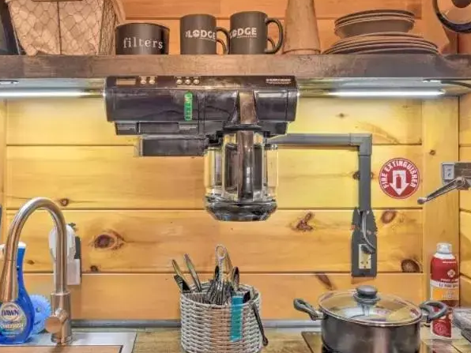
**What's the depth of the pot lid seen at x=370, y=307 in this frame?**
The camera is 1.082 m from the pot lid seen at x=370, y=307.

**So how far away from us is the cooking pot with glass lid seen at x=371, y=324 in this picture?**
Its depth is about 1.011 m.

**what is distance of the spot at x=182, y=114 to the camera**
The camera is 0.931 m from the spot at x=182, y=114.

**The wicker storage basket seen at x=64, y=13 to the cooking pot with glass lid seen at x=371, y=324, how far?**
Around 0.806 m, point to point.

**Work out how far the wicker storage basket seen at x=64, y=13 is from the camera's viewpoint.**
Maybe 1.015 m.

